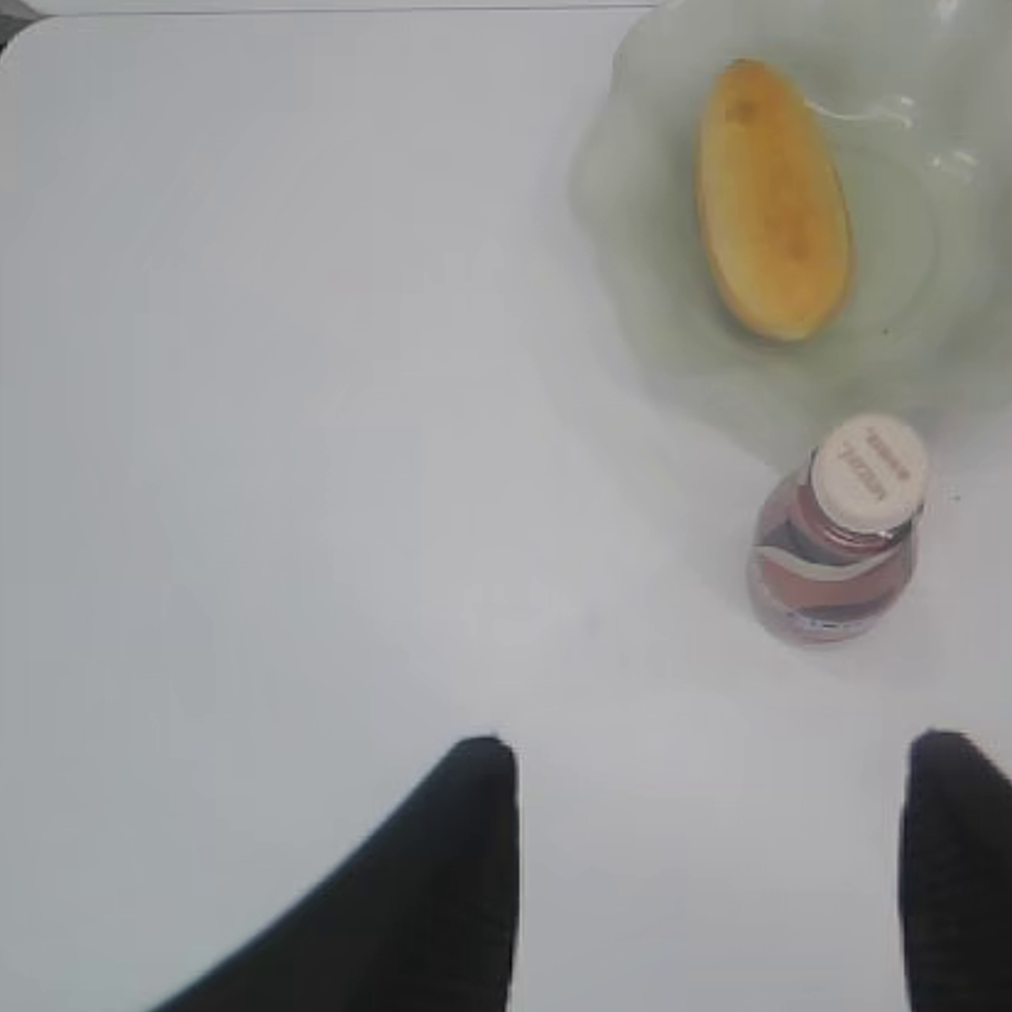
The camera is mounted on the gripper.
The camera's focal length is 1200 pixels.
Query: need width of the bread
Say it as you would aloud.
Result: Six centimetres
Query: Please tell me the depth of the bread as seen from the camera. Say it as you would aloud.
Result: Forty-seven centimetres
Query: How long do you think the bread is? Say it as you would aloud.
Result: Twelve centimetres
